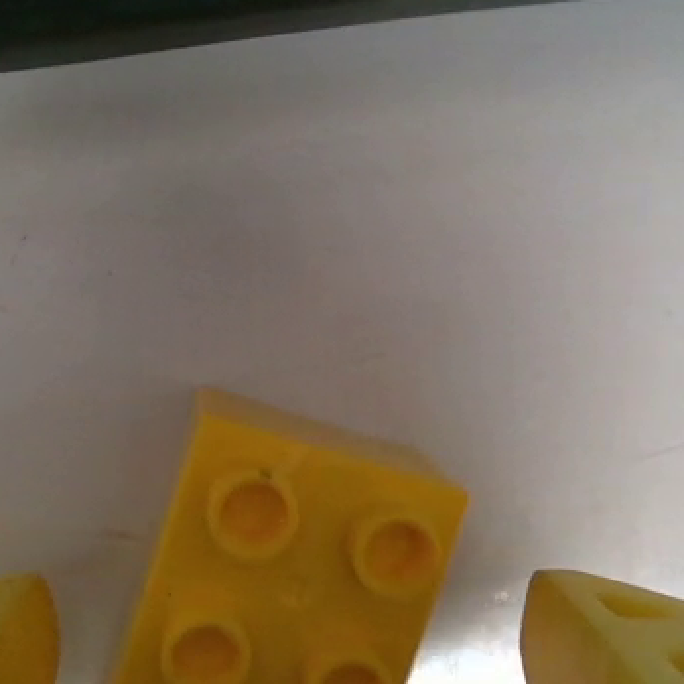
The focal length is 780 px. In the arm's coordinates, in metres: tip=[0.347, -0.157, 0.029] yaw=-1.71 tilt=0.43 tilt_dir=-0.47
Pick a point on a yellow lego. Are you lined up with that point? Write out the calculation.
Yellow lego: at (274, 612)
Spot straight below the gripper: (288, 612)
Offset right in the picture ≈ -0.004 m
Offset up in the picture ≈ 0.005 m
Picture right, in the arm's axes = (cos(yaw), sin(yaw)) = (cos(-1.71), sin(-1.71)) = (-0.139, -0.990)
Picture up, in the arm's axes = (-sin(yaw), cos(yaw)) = (0.990, -0.139)
Move = offset right × picture right + offset up × picture up = -0.004 × (-0.139, -0.990) + 0.005 × (0.990, -0.139) = (0.006, 0.003) m
Target = tip + move = (0.347, -0.157) + (0.006, 0.003) = (0.353, -0.154) m
Distance to move = √(0.006² + 0.003²) = 0.007 m
Lined up (within 0.02 m)? 0.007 < 0.02, so yes
